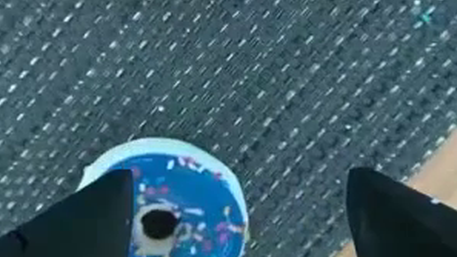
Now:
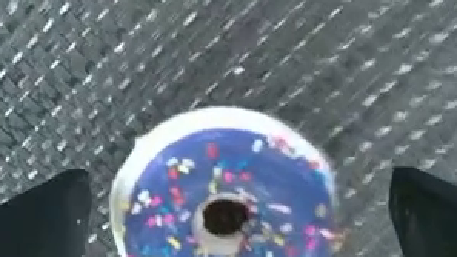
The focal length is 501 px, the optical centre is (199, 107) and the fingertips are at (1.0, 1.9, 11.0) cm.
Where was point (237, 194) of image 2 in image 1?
[162, 204]
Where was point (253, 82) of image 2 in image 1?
[173, 116]
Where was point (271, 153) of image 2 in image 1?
[181, 169]
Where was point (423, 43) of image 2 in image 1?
[303, 73]
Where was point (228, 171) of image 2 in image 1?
[150, 186]
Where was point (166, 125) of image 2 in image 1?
[106, 155]
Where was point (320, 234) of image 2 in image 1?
[228, 229]
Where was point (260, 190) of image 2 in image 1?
[178, 199]
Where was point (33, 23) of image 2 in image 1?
[0, 87]
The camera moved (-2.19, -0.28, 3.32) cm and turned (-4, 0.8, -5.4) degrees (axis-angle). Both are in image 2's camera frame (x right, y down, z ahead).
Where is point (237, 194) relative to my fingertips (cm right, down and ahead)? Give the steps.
Match in image 1: (162, 204)
Lens distortion: small
Without the rotation = (162, 204) rotated by (4, -0.8, 5.4) degrees = (148, 164)
Parallax in x = 148 − 237 = -89 px
Pixels from centre = 148 − 199 = -51 px
Depth = (focal length × move right − pixels from centre × move ahead) ÷ parallax = (501 × (-2.19) − (-51) × 3.32) ÷ (-89) = (-1097.19 − (-169.32)) ÷ (-89) = -927.87 ÷ (-89) = 10.4 cm
Right of the camera = (x − centre x) × depth ÷ focal length = (237 − 199) × 10.4 ÷ 501 = 0.8 cm
Down from the camera = (y − centre y) × depth ÷ focal length = (194 − 107) × 10.4 ÷ 501 = 1.8 cm
From the fingertips = (right, down, depth) − fingertips = (0.8, 1.8, 10.4) − (1.0, 1.9, 11.0) = (-0.2, -0.1, -0.6) cm
If I closed now, would that point be between the fingertips? yes
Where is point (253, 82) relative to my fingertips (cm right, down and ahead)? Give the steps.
Match in image 1: (173, 116)
Lens distortion: small
Without the rotation = (173, 116) rotated by (4, -0.8, 5.4) degrees = (167, 78)
Parallax in x = 167 − 253 = -86 px
Pixels from centre = 167 − 199 = -32 px
Depth = (focal length × move right − pixels from centre × move ahead) ÷ parallax = (501 × (-2.19) − (-32) × 3.32) ÷ (-86) = (-1097.19 − (-106.24)) ÷ (-86) = -990.95 ÷ (-86) = 11.5 cm
Right of the camera = (x − centre x) × depth ÷ focal length = (253 − 199) × 11.5 ÷ 501 = 1.2 cm
Down from the camera = (y − centre y) × depth ÷ focal length = (82 − 107) × 11.5 ÷ 501 = -0.6 cm
From the fingertips = (right, down, depth) − fingertips = (1.2, -0.6, 11.5) − (1.0, 1.9, 11.0) = (0.2, -2.5, 0.5) cm
If I closed now, would that point be between the fingertips? no
